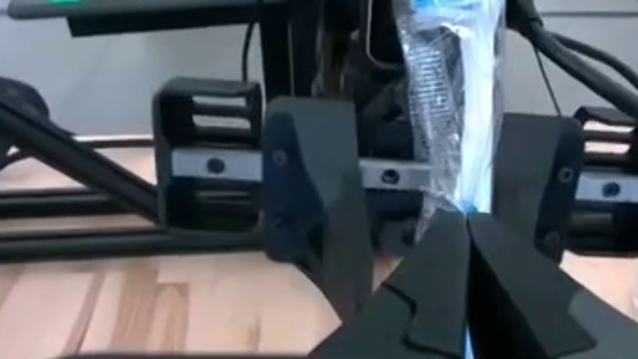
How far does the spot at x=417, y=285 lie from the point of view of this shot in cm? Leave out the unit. 7.4
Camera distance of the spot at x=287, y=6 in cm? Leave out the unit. 83.9
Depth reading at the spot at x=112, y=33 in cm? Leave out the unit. 84.7
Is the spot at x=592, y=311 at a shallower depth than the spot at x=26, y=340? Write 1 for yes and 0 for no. 1
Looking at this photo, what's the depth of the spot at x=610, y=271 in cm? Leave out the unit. 51.1
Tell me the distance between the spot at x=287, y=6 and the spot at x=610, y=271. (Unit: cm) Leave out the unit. 56.2
